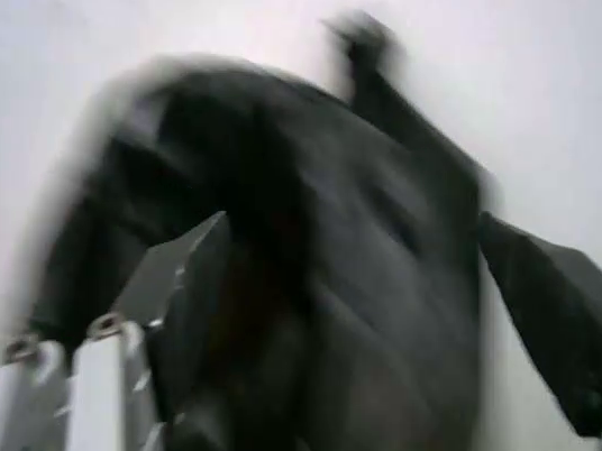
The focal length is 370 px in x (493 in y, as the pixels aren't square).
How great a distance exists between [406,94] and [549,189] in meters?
0.219

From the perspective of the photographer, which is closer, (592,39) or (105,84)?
(592,39)

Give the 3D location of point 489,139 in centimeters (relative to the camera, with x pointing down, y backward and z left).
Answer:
(-8.7, -47.9, -25.3)

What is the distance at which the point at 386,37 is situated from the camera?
472 millimetres

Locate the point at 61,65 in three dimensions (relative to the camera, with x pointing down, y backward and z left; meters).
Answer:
(-0.176, -0.544, 0.352)

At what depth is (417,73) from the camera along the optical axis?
1.562ft

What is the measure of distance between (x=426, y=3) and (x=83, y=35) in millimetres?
479

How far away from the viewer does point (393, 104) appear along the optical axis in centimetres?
45.7

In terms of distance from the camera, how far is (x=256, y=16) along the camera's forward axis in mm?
493

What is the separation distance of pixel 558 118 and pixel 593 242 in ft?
0.467

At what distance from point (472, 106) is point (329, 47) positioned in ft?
0.649

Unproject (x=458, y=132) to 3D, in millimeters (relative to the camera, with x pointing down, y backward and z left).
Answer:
(-94, -483, -213)

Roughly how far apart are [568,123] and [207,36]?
0.492 m

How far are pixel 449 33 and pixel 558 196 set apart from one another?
0.224 meters

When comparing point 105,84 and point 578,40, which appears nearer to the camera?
point 578,40

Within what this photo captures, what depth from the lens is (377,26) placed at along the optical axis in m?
0.472

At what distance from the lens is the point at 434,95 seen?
18.83 inches

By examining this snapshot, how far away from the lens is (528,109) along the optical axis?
1.523 ft

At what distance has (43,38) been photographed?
54.1 cm

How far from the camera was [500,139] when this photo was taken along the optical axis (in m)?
0.477
